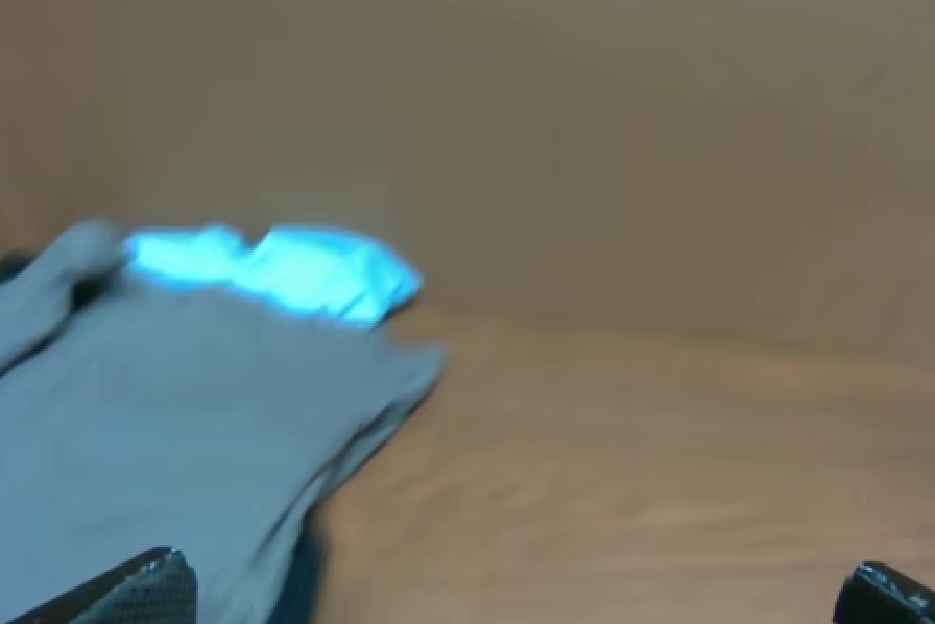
For alignment with the grey cloth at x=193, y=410, what lateral step should the arm take in metres? Round it.
The lateral offset of the grey cloth from the gripper fingertips is 0.17 m to the left.

find the forward offset of the grey cloth from the fingertips along the approach axis
Report lengths in metres. Round it.
The remaining forward travel before the fingers are even with the grey cloth is 0.23 m.

